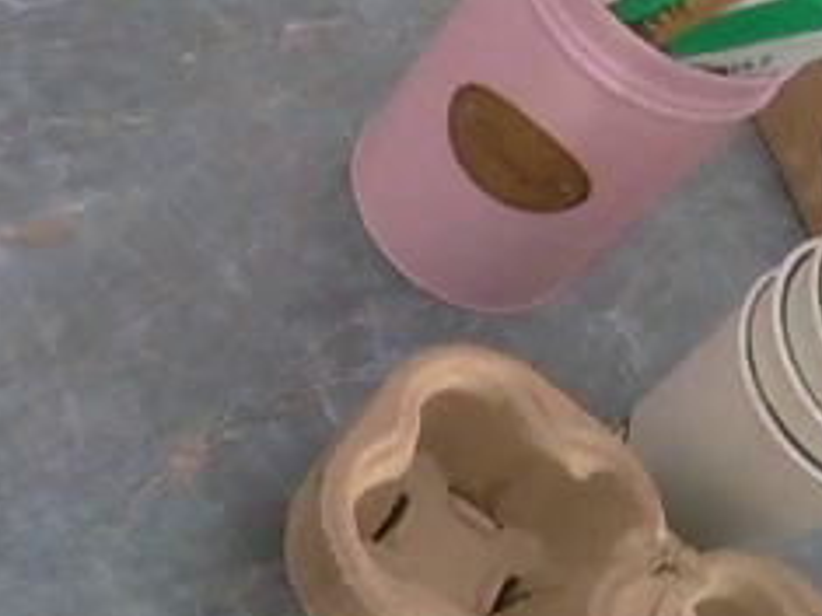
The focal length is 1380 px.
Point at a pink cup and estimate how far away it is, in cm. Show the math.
Location: (536, 124)
Opposite edges: (433, 43), (639, 212)
Size in pixels = √((639 − 433)² + (212 − 43)²) = 266 px
Physical size ≈ 9.5 cm
Distance = focal length × physical size ÷ size in pixels = 1380 × 9.5 ÷ 266 = 49.3 cm
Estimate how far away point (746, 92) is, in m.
0.43
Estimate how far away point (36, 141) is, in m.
0.52
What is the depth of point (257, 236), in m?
0.53
